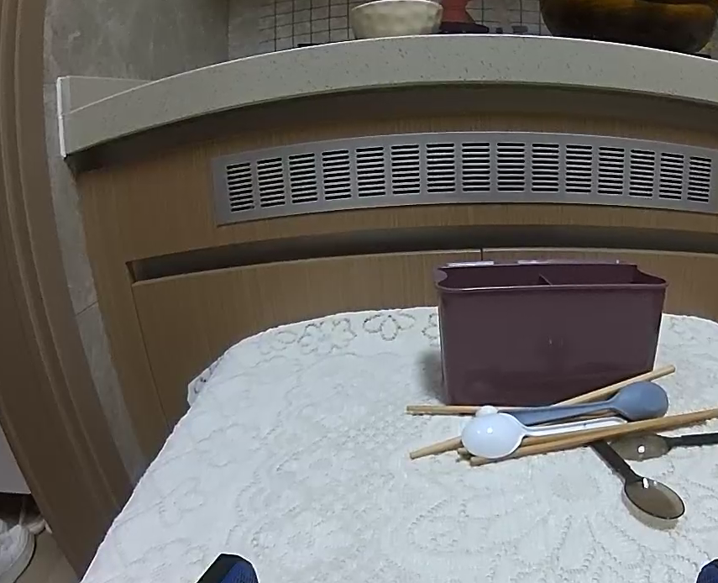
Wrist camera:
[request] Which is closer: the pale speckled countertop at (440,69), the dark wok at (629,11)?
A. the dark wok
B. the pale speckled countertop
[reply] B
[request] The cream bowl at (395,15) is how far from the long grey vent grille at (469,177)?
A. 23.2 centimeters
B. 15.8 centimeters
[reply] A
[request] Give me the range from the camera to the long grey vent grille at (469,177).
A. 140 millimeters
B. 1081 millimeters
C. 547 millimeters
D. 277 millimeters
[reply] C
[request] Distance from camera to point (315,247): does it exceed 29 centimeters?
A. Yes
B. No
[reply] A
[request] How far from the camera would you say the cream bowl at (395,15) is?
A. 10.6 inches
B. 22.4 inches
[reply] B
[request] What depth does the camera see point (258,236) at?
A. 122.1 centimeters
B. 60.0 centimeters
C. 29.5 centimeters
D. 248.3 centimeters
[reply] B
